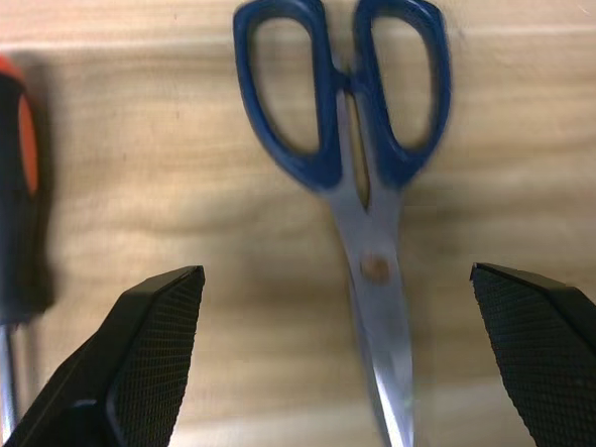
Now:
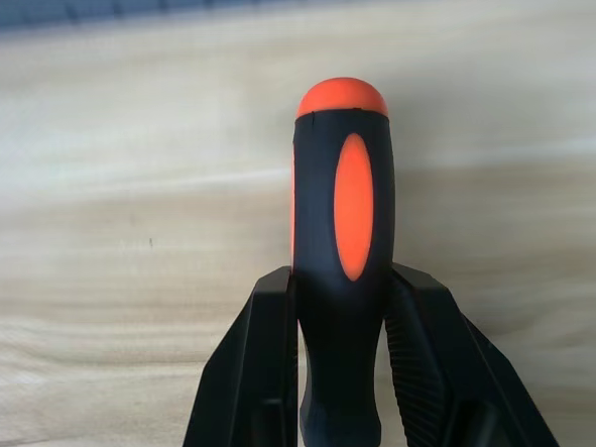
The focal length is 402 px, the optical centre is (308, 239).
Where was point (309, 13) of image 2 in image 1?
out of view
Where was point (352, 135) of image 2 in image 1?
moved
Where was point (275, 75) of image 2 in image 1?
out of view
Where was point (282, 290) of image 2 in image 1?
on the gripper
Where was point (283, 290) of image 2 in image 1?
on the gripper
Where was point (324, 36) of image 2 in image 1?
out of view
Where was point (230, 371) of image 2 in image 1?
on the gripper
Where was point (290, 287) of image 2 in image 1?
on the gripper
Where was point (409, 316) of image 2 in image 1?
on the gripper
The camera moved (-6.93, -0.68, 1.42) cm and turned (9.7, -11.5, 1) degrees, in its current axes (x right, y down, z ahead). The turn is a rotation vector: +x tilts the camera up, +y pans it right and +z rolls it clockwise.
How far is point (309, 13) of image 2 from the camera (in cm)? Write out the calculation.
Match in image 1: out of view, so can't triangulate
Estimated depth ≈ 19.9 cm
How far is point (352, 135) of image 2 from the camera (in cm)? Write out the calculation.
Match in image 1: it moved, so can't triangulate
Estimated depth ≈ 8.5 cm
